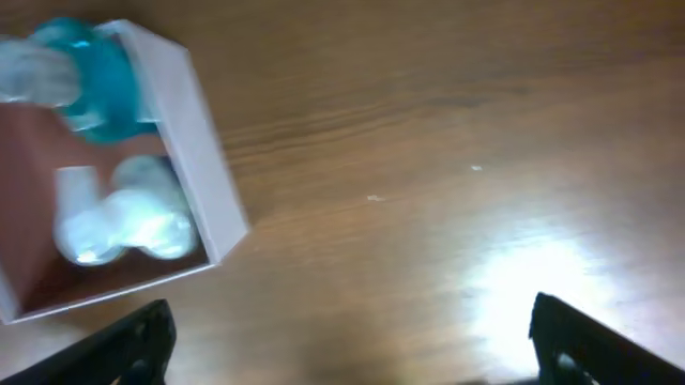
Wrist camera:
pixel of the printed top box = no printed top box visible
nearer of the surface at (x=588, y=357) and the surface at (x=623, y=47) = the surface at (x=588, y=357)
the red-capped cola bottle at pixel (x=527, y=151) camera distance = no red-capped cola bottle in this image
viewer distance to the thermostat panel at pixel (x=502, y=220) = can't see any thermostat panel
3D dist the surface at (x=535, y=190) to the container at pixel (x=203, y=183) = 316 mm
